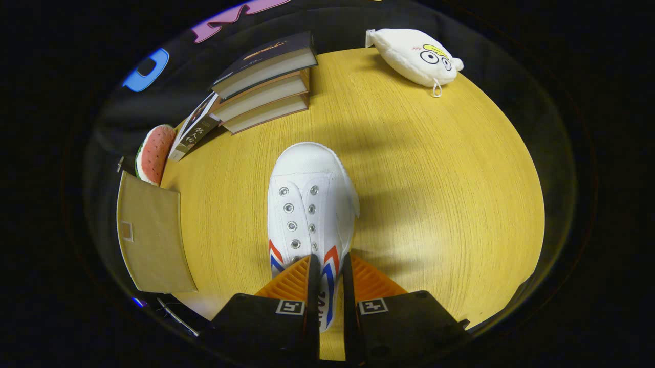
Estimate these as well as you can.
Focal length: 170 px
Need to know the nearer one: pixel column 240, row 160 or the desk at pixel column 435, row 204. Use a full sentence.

For pixel column 240, row 160 versus the desk at pixel column 435, row 204, closer to the camera is the desk at pixel column 435, row 204.

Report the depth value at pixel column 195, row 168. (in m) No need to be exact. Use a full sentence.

Relative to the camera, pixel column 195, row 168 sits at a depth of 0.30 meters.

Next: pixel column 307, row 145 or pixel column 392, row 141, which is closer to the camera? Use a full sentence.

Looking at pixel column 307, row 145 and pixel column 392, row 141, what sits nearer the lens is pixel column 307, row 145.

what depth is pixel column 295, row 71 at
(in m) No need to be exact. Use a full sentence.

The photo places pixel column 295, row 71 at a depth of 0.17 meters.

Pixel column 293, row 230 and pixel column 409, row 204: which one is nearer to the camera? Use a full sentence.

Of pixel column 293, row 230 and pixel column 409, row 204, nearest the camera position is pixel column 293, row 230.

